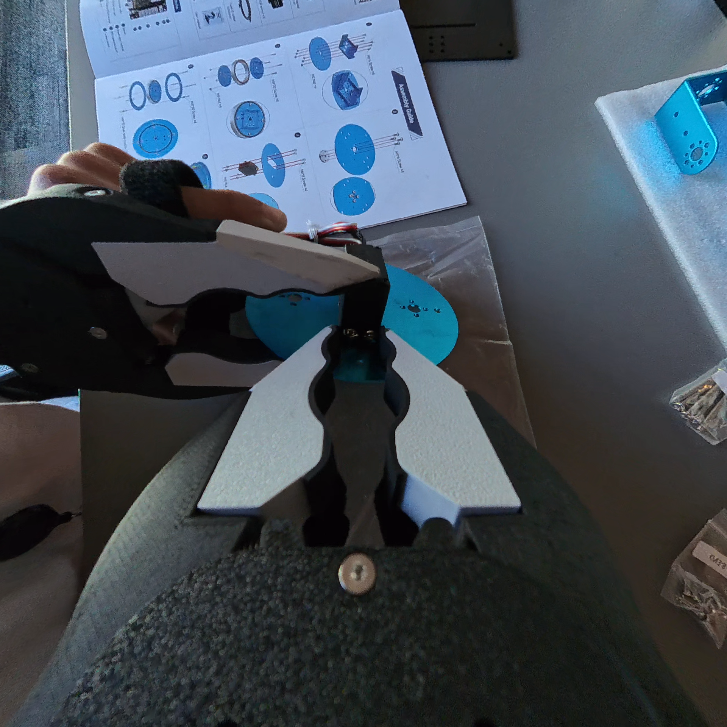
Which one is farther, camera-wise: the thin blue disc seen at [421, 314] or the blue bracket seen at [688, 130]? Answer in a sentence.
It would be the blue bracket.
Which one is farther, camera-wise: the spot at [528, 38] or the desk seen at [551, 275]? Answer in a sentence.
It would be the spot at [528, 38].
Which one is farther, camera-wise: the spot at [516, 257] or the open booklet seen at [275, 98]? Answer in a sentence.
It would be the open booklet seen at [275, 98].
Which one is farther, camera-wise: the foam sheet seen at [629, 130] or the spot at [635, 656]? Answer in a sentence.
It would be the foam sheet seen at [629, 130].
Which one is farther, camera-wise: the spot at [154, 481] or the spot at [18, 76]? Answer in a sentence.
It would be the spot at [18, 76].
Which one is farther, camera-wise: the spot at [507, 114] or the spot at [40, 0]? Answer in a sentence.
It would be the spot at [40, 0].
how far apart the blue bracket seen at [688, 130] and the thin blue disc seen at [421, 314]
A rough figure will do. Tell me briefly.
25 cm or so.
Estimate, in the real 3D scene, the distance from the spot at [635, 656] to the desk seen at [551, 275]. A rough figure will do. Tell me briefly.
Roughly 23 cm in a straight line.
